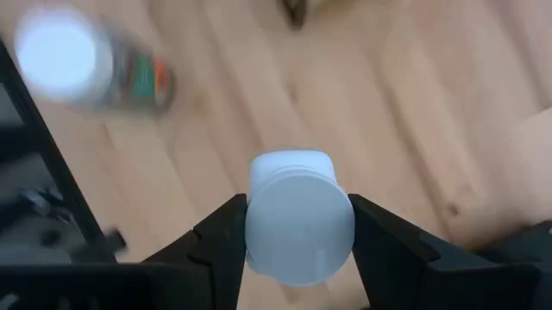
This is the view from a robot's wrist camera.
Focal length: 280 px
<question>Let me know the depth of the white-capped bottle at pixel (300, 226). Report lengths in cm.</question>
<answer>Around 9.2 centimetres.</answer>
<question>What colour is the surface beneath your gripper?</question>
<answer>The surface is a light tan.</answer>
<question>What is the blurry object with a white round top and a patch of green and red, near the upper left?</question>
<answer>a bottle</answer>
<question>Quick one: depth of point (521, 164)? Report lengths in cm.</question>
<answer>Around 28.1 centimetres.</answer>
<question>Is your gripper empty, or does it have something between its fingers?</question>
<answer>It has something between its fingers.</answer>
